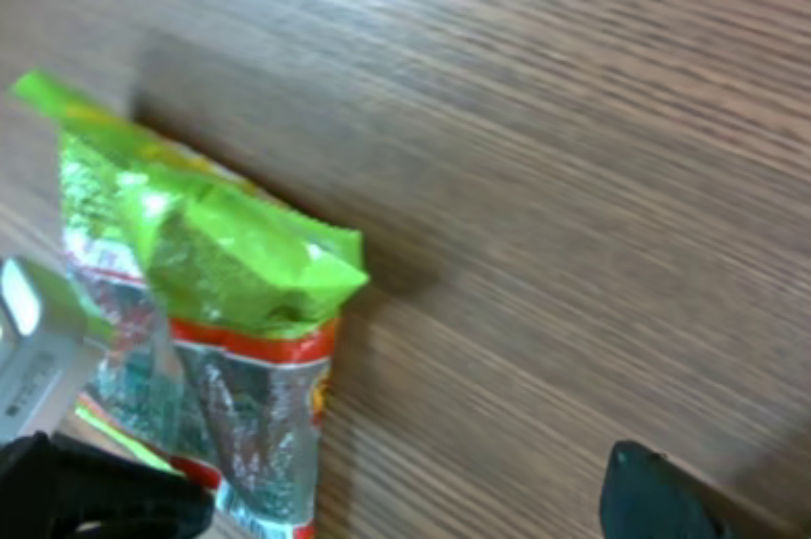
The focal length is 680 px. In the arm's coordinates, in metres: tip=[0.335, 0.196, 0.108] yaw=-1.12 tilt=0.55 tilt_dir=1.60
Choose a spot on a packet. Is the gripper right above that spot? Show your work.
Packet: pixel (220, 278)
Going straight down, the gripper lands at: (529, 268)
Offset right in the picture ≈ -0.092 m
Offset up in the picture ≈ -0.010 m
Picture right, in the arm's axes = (cos(yaw), sin(yaw)) = (cos(-1.12), sin(-1.12)) = (0.436, -0.900)
Picture up, in the arm's axes = (-sin(yaw), cos(yaw)) = (0.900, 0.436)
Move = offset right × picture right + offset up × picture up = -0.092 × (0.436, -0.900) + (-0.010) × (0.900, 0.436) = (-0.049, 0.078) m
New position = tip + move = (0.335, 0.196) + (-0.049, 0.078) = (0.286, 0.274) m
Length of the move = √((-0.049)² + 0.078²) = 0.092 m
Lined up (within 0.02 m)? 0.092 ≥ 0.02, so no
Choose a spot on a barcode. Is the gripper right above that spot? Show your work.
Barcode: pixel (272, 531)
Going straight down, the gripper lands at: (529, 268)
Offset right in the picture ≈ -0.080 m
Offset up in the picture ≈ -0.106 m
Picture right, in the arm's axes = (cos(yaw), sin(yaw)) = (cos(-1.12), sin(-1.12)) = (0.436, -0.900)
Picture up, in the arm's axes = (-sin(yaw), cos(yaw)) = (0.900, 0.436)
Move = offset right × picture right + offset up × picture up = -0.080 × (0.436, -0.900) + (-0.106) × (0.900, 0.436) = (-0.130, 0.026) m
New position = tip + move = (0.335, 0.196) + (-0.130, 0.026) = (0.205, 0.222) m
Length of the move = √((-0.130)² + 0.026²) = 0.133 m
Lined up (within 0.02 m)? 0.133 ≥ 0.02, so no
